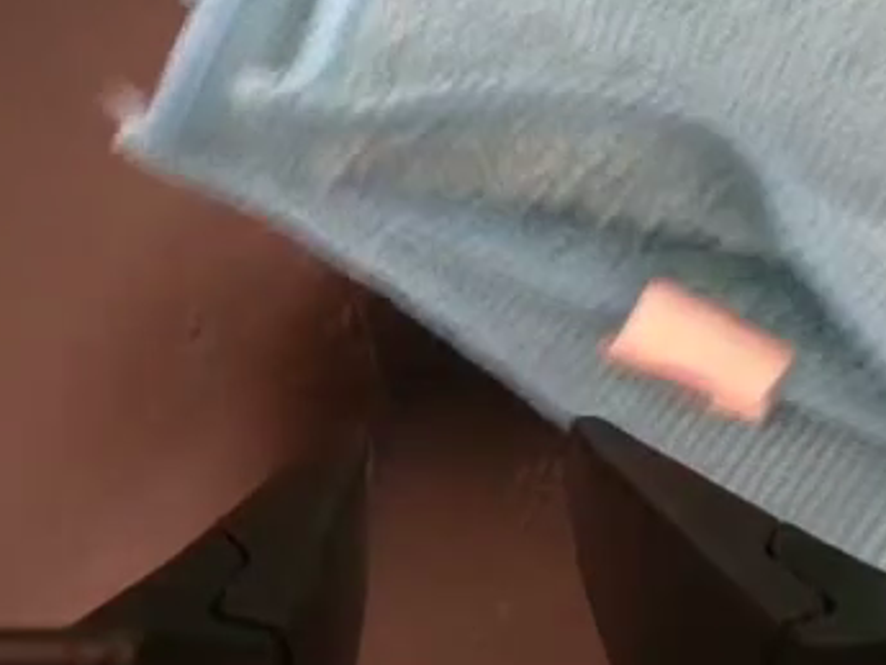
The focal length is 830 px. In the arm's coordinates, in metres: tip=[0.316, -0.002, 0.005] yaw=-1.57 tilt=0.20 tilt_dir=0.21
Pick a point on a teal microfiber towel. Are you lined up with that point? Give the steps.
Teal microfiber towel: at (787, 78)
Going straight down, the gripper lands at: (469, 428)
Gap right in the picture: about 0.043 m
Gap up in the picture: about 0.051 m
Picture right, in the arm's axes = (cos(yaw), sin(yaw)) = (cos(-1.57), sin(-1.57)) = (0.001, -1.000)
Picture up, in the arm's axes = (-sin(yaw), cos(yaw)) = (1.000, 0.001)
Move = gap right * picture right + gap up * picture up = 0.043 * (0.001, -1.000) + 0.051 * (1.000, 0.001) = (0.051, -0.043) m
Target = tip + move = (0.316, -0.002) + (0.051, -0.043) = (0.367, -0.045) m
Distance to move = sqrt(0.051^2 + (-0.043)^2) = 0.067 m
Lined up (within 0.02 m)? 0.067 >= 0.02, so no
